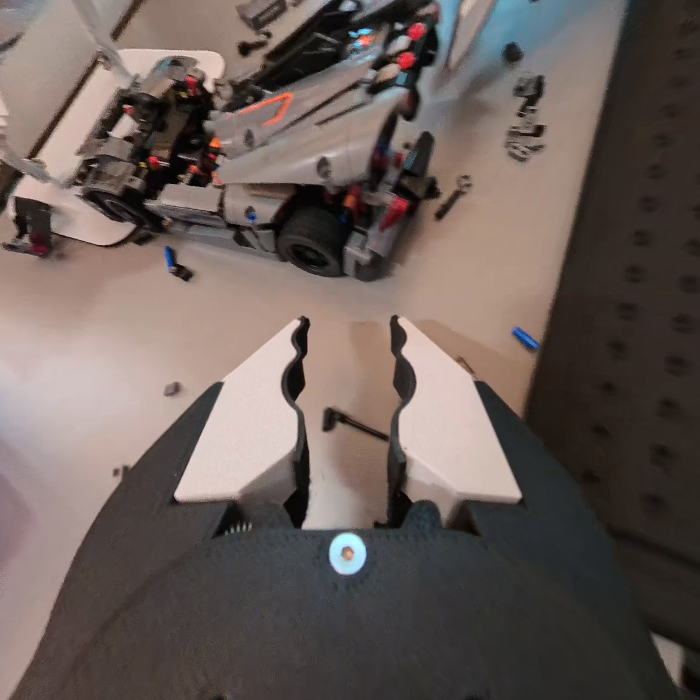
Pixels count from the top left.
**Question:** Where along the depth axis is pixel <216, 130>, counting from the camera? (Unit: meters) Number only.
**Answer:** 0.167

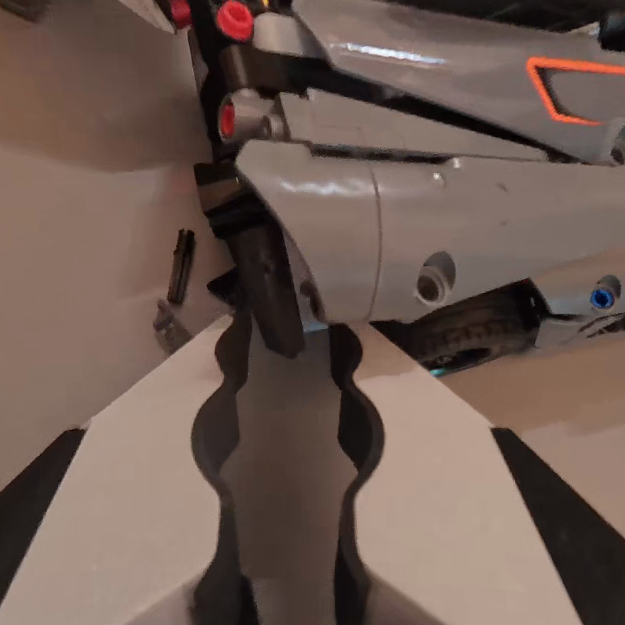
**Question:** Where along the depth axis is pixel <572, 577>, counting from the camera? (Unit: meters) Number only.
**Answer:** 0.069

